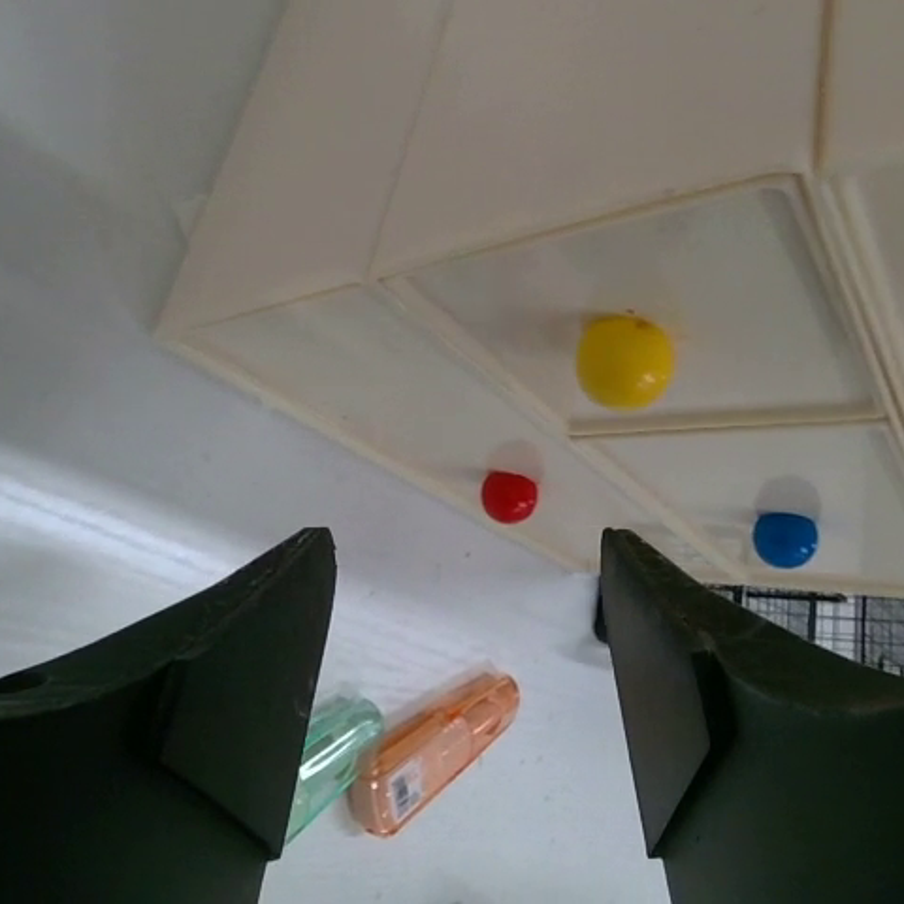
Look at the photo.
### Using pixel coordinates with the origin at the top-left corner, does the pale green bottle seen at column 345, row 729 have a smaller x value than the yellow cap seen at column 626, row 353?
yes

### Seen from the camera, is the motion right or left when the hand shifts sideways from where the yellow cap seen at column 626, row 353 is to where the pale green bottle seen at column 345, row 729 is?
left

